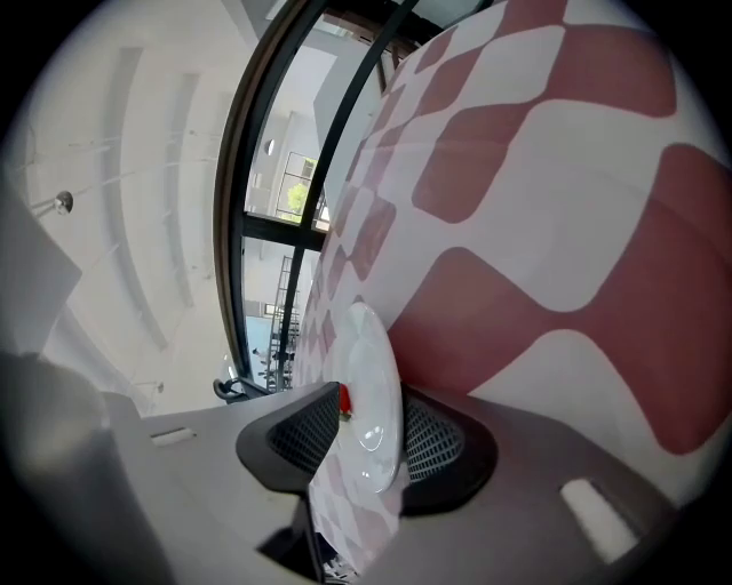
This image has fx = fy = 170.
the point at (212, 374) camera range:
306.0 centimeters
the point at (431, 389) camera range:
8.5 centimeters
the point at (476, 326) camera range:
7.0 centimeters
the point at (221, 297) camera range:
46.3 centimeters
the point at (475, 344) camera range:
6.9 centimeters
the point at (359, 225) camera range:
21.0 centimeters
